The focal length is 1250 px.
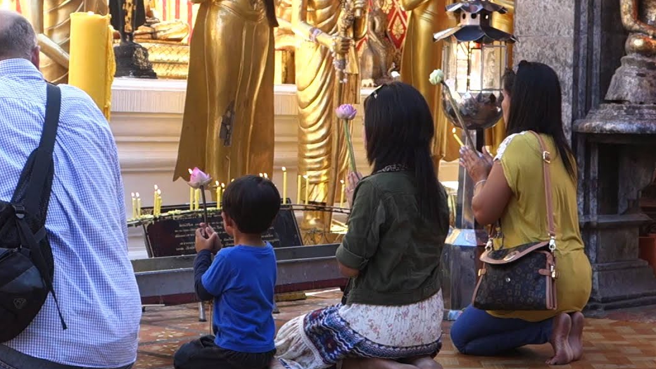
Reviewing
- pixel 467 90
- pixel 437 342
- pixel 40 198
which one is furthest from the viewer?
pixel 467 90

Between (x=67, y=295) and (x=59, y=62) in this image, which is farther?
(x=59, y=62)

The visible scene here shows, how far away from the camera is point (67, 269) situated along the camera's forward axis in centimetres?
293

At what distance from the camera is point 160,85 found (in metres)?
8.75

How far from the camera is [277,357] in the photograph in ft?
15.4

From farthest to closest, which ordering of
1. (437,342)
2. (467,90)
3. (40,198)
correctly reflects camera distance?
1. (467,90)
2. (437,342)
3. (40,198)

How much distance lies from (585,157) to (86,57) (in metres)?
3.53

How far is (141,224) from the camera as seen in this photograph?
219 inches

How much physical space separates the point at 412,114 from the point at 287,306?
7.76 ft

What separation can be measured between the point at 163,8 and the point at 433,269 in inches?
246

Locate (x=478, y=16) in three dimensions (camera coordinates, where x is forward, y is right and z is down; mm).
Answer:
(5996, 724, -811)

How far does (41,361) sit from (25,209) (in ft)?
1.17

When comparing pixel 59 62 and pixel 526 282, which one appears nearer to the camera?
pixel 526 282

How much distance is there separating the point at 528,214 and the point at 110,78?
180cm

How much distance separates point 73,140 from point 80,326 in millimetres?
444

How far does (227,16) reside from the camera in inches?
302

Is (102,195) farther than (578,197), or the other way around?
(578,197)

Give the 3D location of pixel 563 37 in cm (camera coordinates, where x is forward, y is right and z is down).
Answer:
(651, 123, -77)

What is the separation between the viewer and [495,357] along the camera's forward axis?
5.16 meters

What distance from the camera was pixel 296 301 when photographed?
6833 millimetres

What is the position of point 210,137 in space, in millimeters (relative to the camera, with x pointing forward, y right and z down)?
(7799, -732, -296)

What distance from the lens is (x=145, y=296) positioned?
4.85m

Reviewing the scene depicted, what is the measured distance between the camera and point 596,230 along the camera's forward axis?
21.6ft
